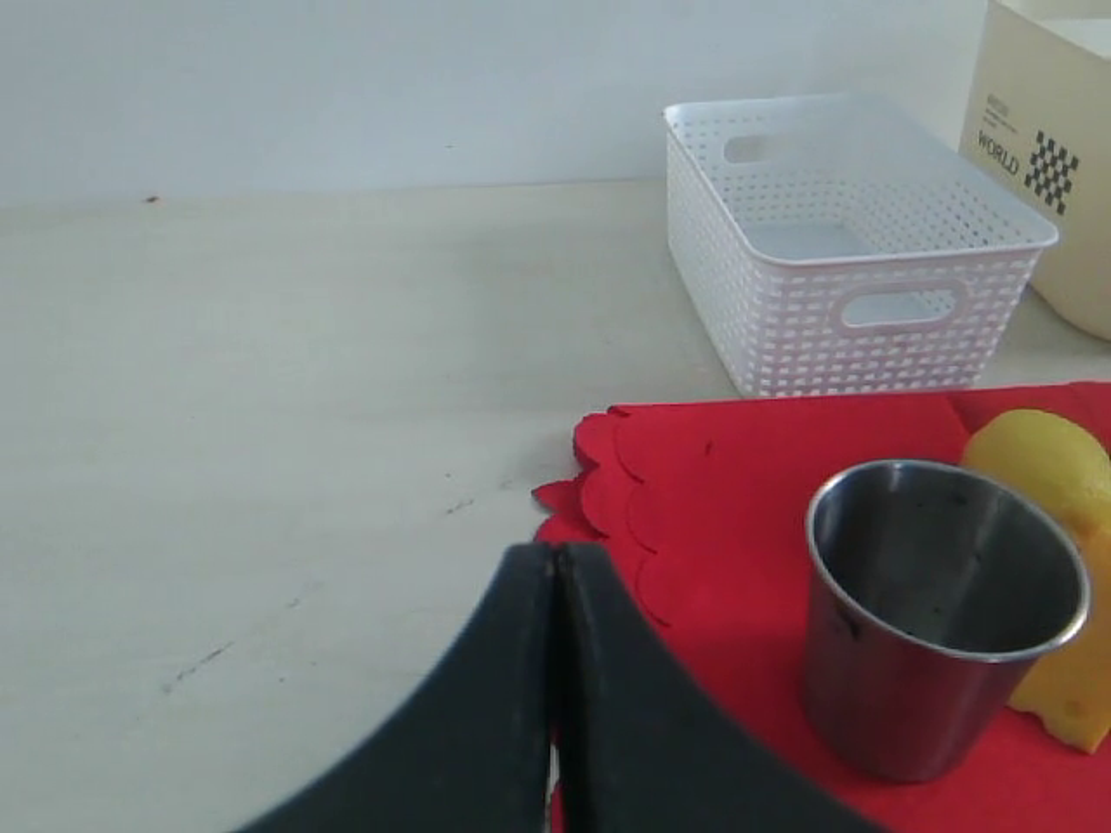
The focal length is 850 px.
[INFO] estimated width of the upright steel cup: 9.8 cm.
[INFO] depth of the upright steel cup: 29.7 cm.
